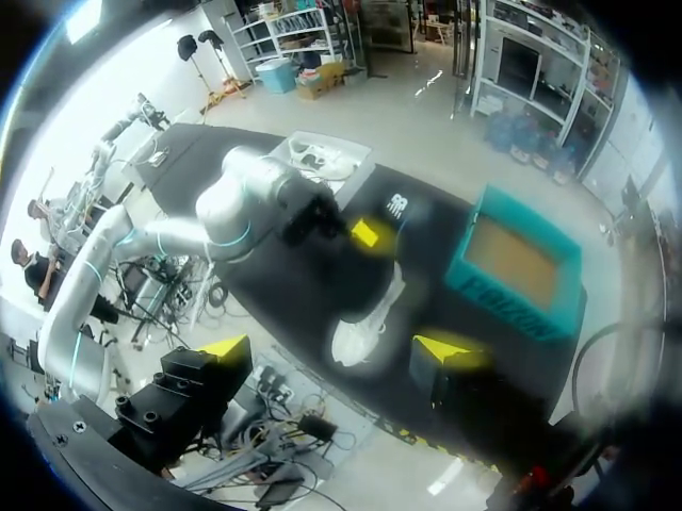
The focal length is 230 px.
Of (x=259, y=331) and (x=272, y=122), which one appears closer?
(x=259, y=331)

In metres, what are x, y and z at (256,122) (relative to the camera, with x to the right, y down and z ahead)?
(-1.112, -1.941, 2.676)

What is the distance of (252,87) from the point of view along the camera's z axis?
3.561 metres

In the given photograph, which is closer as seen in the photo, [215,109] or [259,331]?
[259,331]

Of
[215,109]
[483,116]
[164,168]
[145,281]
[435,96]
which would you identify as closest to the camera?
[164,168]

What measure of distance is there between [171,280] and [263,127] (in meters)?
2.242

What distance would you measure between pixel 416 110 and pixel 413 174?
1180 millimetres

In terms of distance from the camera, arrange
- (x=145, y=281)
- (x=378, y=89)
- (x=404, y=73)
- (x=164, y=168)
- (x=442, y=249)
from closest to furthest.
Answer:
(x=442, y=249), (x=164, y=168), (x=145, y=281), (x=378, y=89), (x=404, y=73)

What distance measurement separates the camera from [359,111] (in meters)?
2.306

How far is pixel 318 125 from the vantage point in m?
2.318

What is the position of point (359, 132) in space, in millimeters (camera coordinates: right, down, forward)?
(277, -1339, 2126)

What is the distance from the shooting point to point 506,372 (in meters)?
0.426

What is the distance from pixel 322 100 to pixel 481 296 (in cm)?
315.7

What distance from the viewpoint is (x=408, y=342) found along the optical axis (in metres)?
0.532

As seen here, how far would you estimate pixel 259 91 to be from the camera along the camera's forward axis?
3.320 meters

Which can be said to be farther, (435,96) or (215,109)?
(215,109)

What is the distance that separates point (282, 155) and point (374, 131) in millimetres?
1686

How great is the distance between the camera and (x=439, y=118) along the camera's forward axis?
2044 millimetres

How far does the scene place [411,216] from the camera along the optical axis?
0.682 m

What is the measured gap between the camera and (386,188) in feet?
2.442

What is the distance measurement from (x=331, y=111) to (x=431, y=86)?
5.446 feet

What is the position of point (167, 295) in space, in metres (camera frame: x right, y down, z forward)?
(-1.500, 0.340, 1.612)

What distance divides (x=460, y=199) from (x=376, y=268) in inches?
22.24
